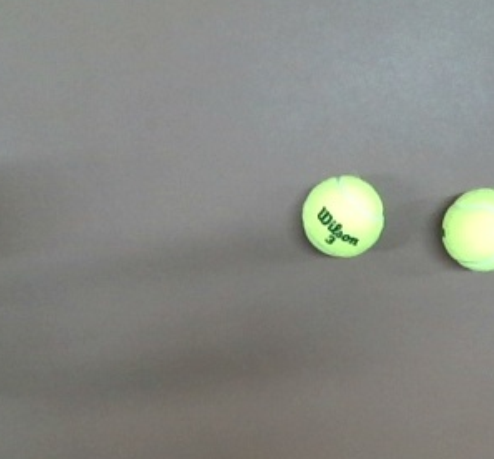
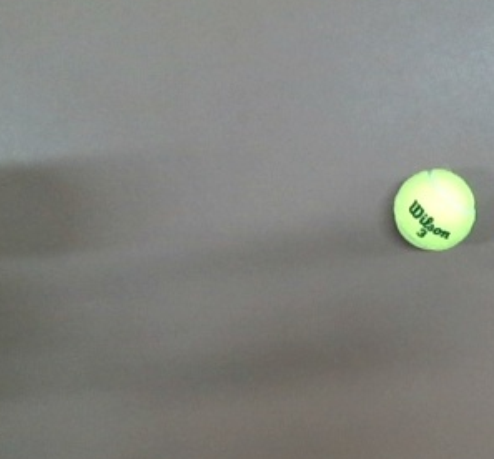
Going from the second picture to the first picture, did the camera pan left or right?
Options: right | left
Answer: right
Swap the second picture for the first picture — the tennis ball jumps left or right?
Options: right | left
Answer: left
